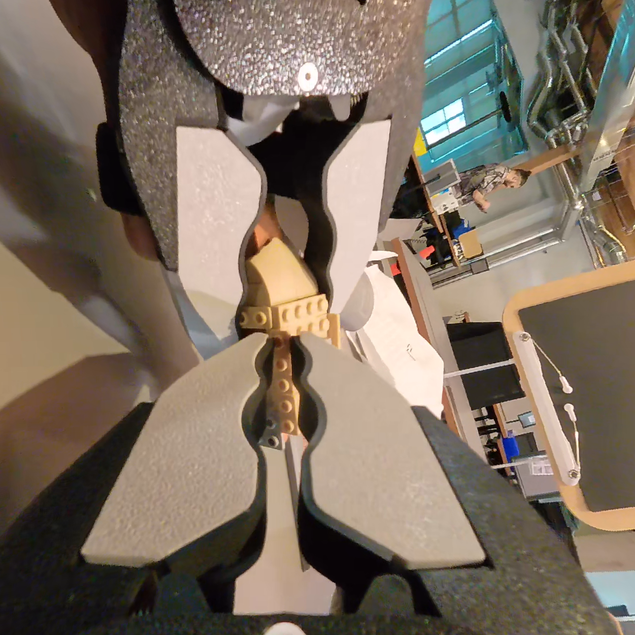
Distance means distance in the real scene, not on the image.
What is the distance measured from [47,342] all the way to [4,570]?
0.306ft

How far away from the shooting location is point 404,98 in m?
0.146

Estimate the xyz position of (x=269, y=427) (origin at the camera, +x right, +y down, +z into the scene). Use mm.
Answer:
(-19, 43, 149)

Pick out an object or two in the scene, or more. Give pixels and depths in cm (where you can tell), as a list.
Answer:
- model (276,273): 15.0 cm
- tan plate (284,395)
- distant person (487,187): 512.7 cm

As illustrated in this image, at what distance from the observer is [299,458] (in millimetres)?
242

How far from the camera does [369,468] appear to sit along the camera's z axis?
0.078 metres

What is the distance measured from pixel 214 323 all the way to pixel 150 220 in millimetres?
41

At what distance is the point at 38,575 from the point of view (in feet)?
0.172

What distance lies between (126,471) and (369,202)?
0.123 m

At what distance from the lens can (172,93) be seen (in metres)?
0.106

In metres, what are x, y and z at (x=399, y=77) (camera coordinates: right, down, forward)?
(0.024, -0.073, 0.142)

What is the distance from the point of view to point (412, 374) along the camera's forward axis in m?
0.449

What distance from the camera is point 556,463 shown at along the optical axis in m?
0.549

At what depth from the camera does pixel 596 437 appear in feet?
1.820

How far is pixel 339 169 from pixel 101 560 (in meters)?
0.129
